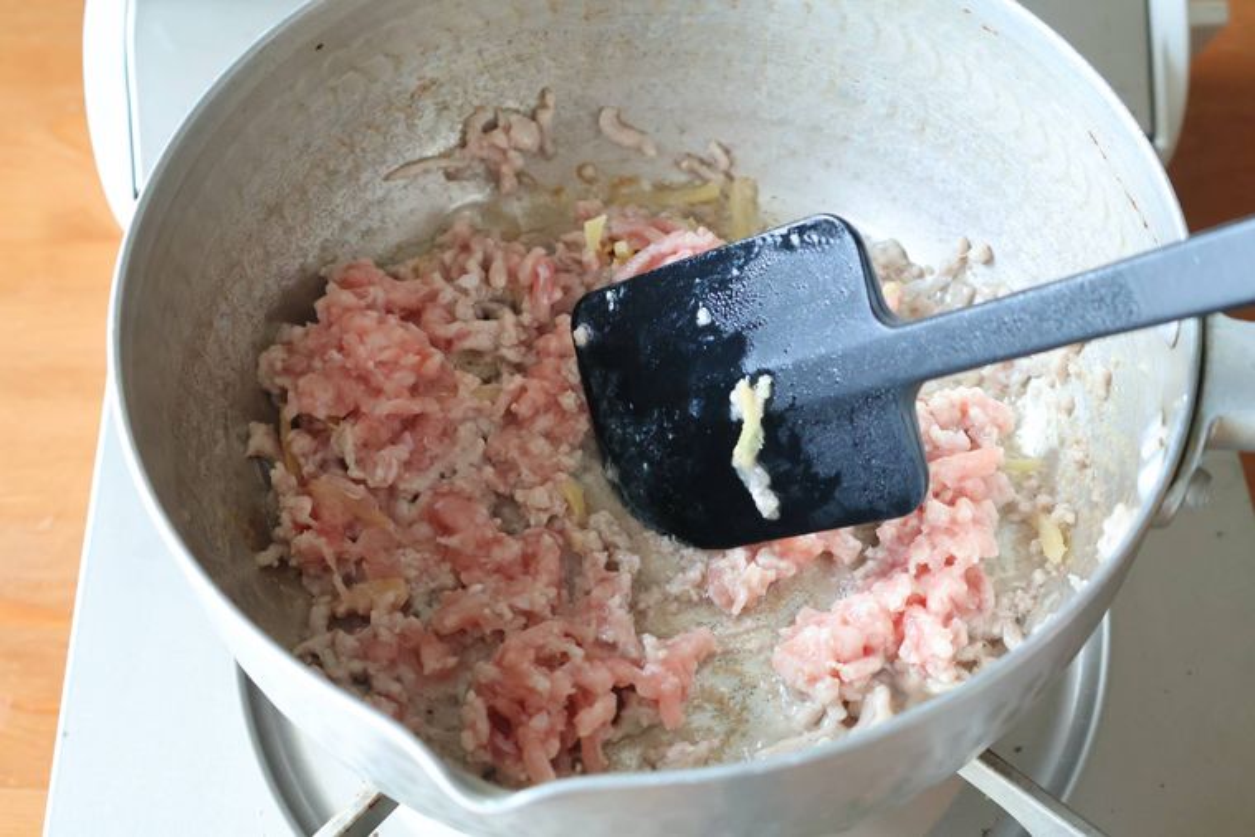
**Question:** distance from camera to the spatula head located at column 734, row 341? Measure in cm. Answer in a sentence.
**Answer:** Relative to the camera, the spatula head located at column 734, row 341 sits at a depth of 38.7 cm.

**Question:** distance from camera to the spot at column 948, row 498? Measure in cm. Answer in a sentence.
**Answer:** Relative to the camera, the spot at column 948, row 498 sits at a depth of 39.6 cm.

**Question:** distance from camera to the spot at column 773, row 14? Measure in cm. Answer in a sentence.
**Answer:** Relative to the camera, the spot at column 773, row 14 sits at a depth of 41.0 cm.

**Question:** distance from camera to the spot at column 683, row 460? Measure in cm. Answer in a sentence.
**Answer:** Relative to the camera, the spot at column 683, row 460 sits at a depth of 39.6 cm.

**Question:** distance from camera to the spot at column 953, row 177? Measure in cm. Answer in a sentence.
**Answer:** Relative to the camera, the spot at column 953, row 177 sits at a depth of 41.8 cm.

